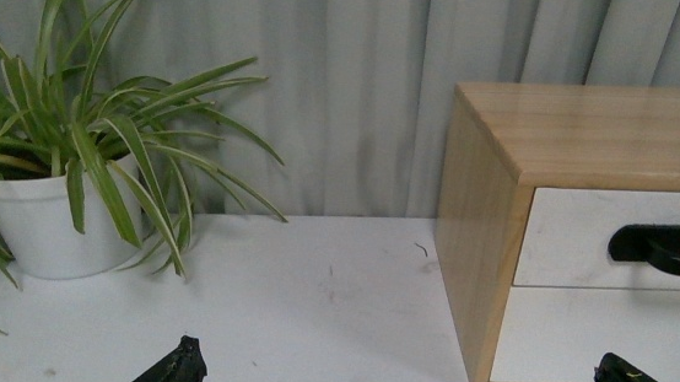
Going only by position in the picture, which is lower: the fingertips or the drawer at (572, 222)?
The fingertips.
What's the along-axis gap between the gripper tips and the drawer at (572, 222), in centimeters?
Approx. 22 centimeters.
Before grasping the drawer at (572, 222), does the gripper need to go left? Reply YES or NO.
NO.
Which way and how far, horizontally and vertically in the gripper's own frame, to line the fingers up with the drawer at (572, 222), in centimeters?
Right: 15 centimeters / down: 8 centimeters.
